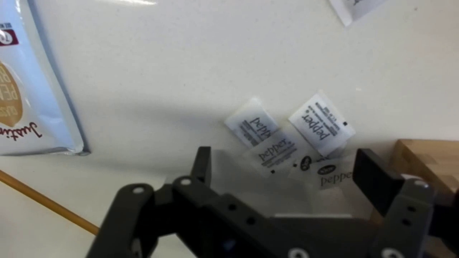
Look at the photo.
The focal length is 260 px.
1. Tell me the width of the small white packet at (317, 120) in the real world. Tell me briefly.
The estimated width of the small white packet at (317, 120) is 26 millimeters.
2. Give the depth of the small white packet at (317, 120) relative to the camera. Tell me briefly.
Measured from the camera, the small white packet at (317, 120) is 164 millimeters away.
